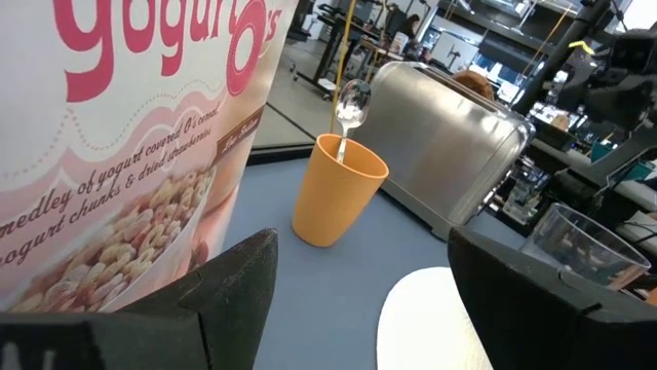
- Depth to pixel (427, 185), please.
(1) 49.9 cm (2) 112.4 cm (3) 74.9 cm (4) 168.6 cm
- 1
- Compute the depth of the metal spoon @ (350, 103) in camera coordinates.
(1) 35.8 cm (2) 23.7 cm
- 1
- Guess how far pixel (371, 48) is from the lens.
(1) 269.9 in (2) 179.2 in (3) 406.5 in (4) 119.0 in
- 2
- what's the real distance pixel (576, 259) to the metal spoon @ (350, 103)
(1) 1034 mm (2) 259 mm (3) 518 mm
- 2
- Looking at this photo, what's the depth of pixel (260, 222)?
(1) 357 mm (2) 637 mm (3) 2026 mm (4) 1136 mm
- 1
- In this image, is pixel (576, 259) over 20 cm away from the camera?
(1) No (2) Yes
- 2
